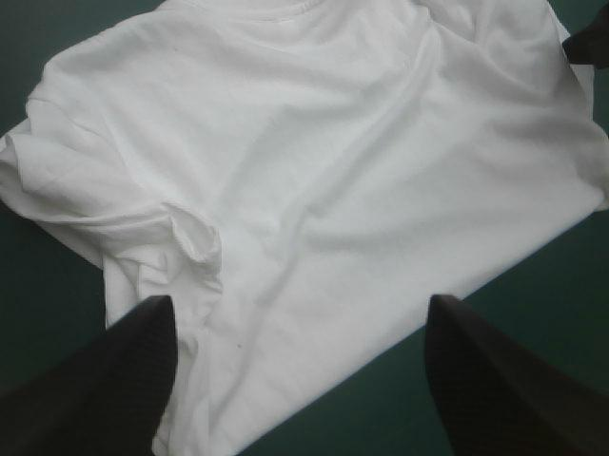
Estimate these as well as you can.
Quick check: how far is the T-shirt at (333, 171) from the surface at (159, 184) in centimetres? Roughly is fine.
About 13 cm apart.
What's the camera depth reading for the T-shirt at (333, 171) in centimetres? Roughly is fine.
Maybe 36 cm.
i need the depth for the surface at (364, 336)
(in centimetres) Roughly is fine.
Somewhere near 34 cm.
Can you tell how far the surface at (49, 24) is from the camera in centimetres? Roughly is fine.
Depth: 33 cm.
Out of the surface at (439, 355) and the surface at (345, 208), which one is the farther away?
The surface at (345, 208) is deeper.
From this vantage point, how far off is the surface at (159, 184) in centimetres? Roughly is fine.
It's roughly 33 cm from the lens.
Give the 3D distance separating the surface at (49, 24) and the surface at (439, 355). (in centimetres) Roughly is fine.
Around 34 cm, point to point.
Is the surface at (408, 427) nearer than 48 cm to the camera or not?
yes
